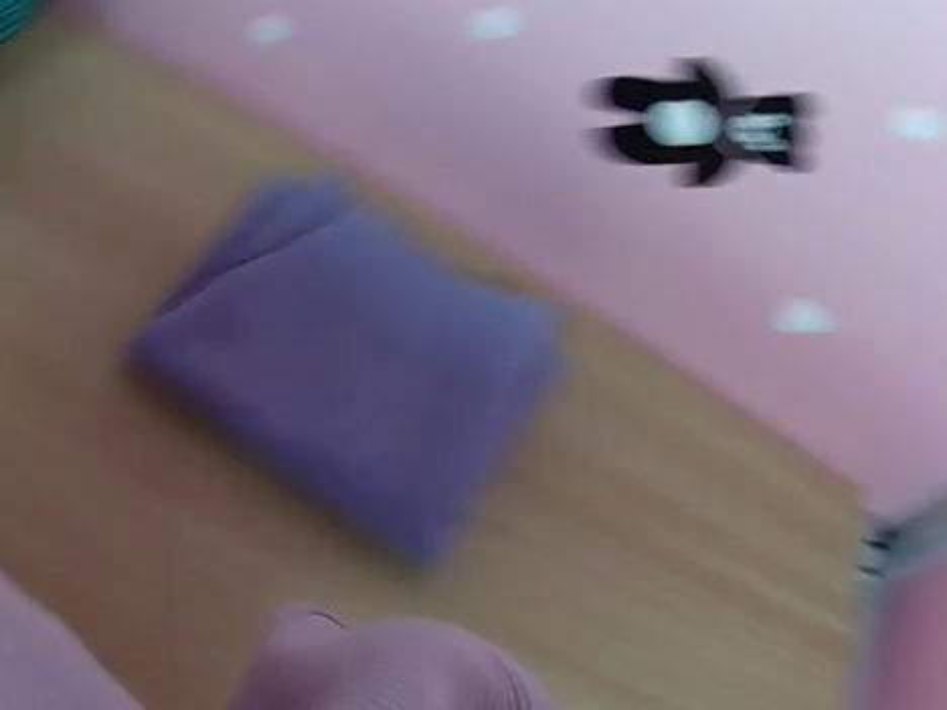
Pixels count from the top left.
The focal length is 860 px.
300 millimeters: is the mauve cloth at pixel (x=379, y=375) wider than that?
no

